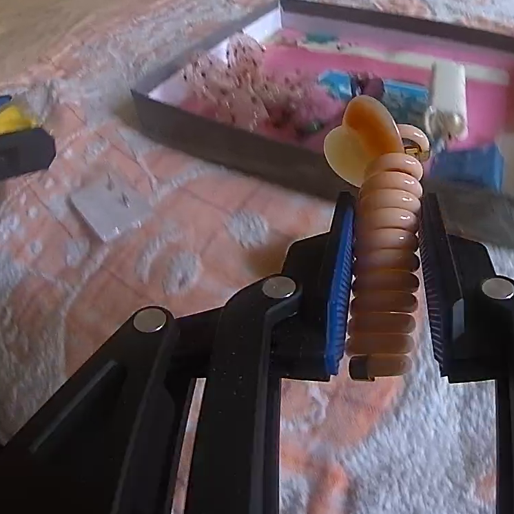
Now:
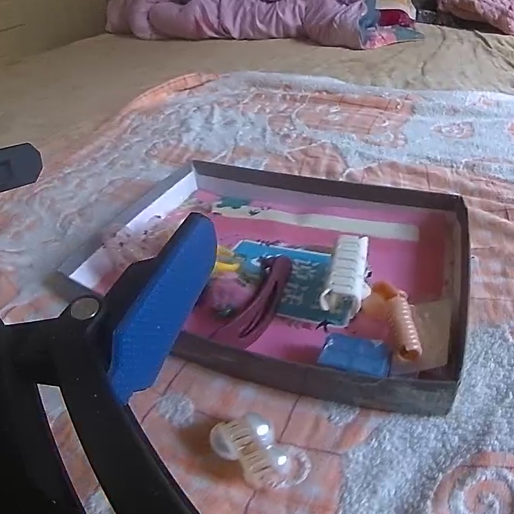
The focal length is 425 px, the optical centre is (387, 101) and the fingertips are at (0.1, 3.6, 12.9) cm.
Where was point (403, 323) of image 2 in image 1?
[500, 153]
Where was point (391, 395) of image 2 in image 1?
[486, 218]
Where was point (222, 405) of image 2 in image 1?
[301, 223]
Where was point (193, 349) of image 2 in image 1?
[275, 162]
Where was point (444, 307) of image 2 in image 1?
out of view
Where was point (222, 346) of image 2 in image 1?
[313, 154]
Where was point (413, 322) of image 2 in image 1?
[509, 155]
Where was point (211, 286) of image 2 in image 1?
[296, 105]
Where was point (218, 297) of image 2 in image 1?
[306, 112]
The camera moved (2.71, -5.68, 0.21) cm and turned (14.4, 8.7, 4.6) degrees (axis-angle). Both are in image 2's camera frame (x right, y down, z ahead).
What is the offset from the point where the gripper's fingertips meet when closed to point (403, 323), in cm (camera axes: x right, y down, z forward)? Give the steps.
In image 1: (500, 153)
Lens distortion: too large to triangulate
Depth by eye ~ 25.2 cm
Right of the camera ~ 1.1 cm
Down from the camera ~ 14.6 cm
From the fingertips = (right, down, depth) - fingertips = (1.1, 14.6, 25.2) - (0.1, 3.6, 12.9) = (1.0, 11.0, 12.3) cm
Would closing now pinch that exact spot? no
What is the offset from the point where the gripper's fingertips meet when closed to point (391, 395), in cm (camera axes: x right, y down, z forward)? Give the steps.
In image 1: (486, 218)
Lens distortion: too large to triangulate
Depth by eye ~ 20.1 cm
Right of the camera ~ 0.2 cm
Down from the camera ~ 16.9 cm
From the fingertips = (right, down, depth) - fingertips = (0.2, 16.9, 20.1) - (0.1, 3.6, 12.9) = (0.1, 13.3, 7.2) cm
Would closing now pinch that exact spot? no
